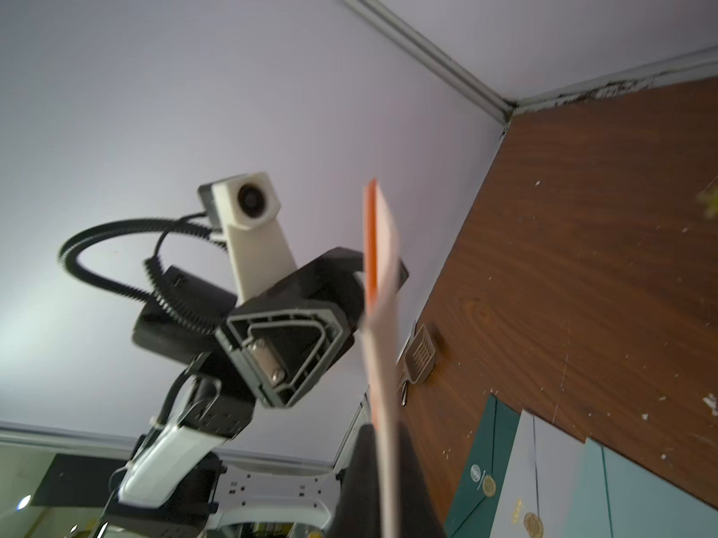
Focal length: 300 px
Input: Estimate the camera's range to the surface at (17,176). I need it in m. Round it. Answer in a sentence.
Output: It's roughly 0.53 m from the lens.
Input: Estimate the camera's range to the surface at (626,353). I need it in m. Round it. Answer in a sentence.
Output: It's roughly 0.34 m from the lens.
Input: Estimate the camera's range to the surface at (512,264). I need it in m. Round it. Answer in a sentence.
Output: It's roughly 0.56 m from the lens.
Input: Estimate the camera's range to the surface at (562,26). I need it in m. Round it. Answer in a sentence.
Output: It's roughly 0.45 m from the lens.
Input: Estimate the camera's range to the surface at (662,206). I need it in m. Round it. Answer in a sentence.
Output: It's roughly 0.36 m from the lens.
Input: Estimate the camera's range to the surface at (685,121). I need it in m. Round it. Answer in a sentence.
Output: It's roughly 0.37 m from the lens.
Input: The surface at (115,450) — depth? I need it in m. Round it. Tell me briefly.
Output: Approximately 0.68 m.
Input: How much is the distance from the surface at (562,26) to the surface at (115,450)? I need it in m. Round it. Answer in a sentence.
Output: It comes to 1.14 m.
